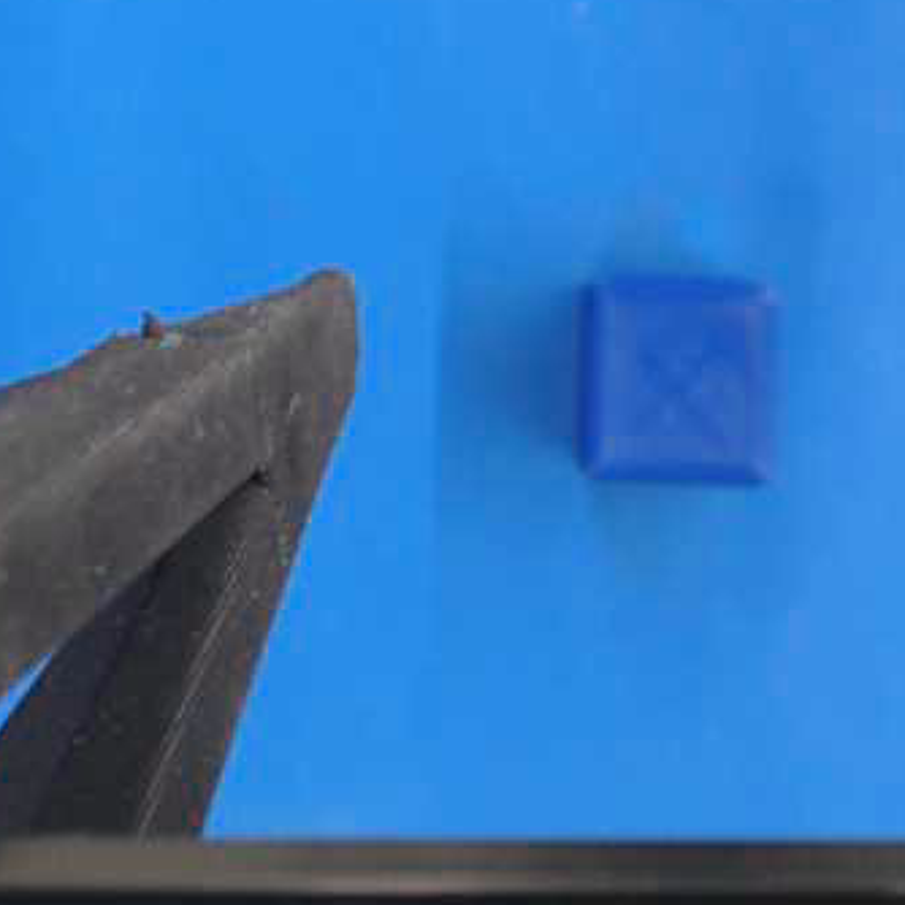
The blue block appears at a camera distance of 32.7 cm.
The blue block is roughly 3.8 cm across.
